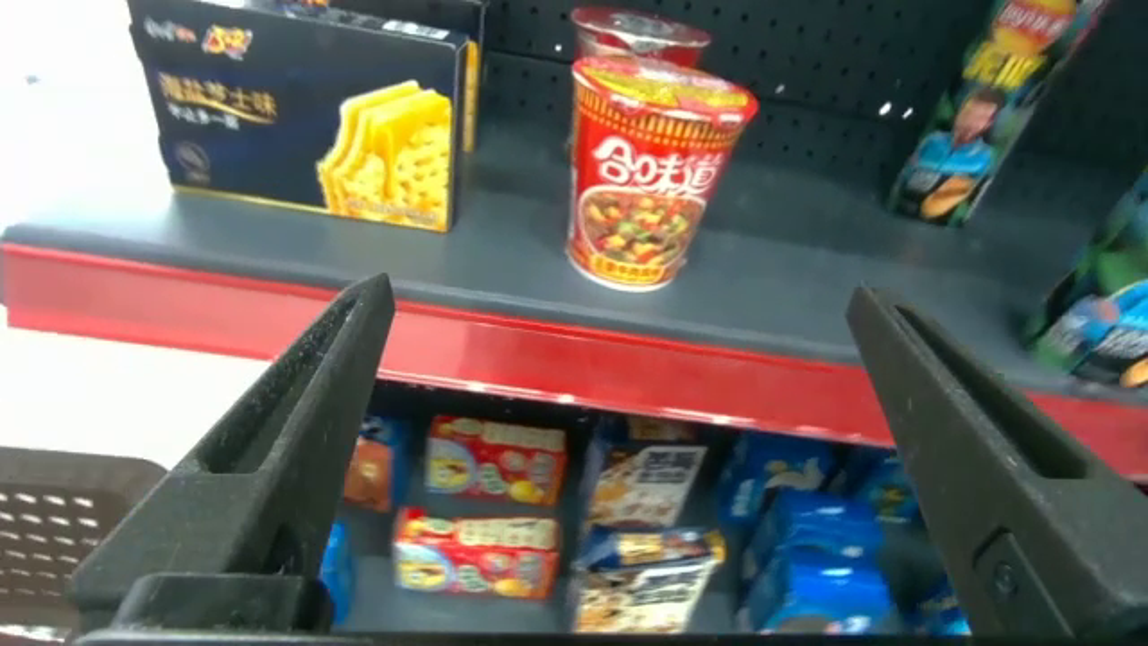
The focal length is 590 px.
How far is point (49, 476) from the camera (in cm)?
24.0
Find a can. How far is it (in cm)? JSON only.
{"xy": [664, 115], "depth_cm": 26.1}
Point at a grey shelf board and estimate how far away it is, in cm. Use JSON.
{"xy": [802, 239], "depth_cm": 43.0}
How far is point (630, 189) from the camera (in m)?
0.288
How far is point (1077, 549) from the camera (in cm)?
7.0
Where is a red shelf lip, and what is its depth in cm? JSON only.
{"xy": [85, 295], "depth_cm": 27.8}
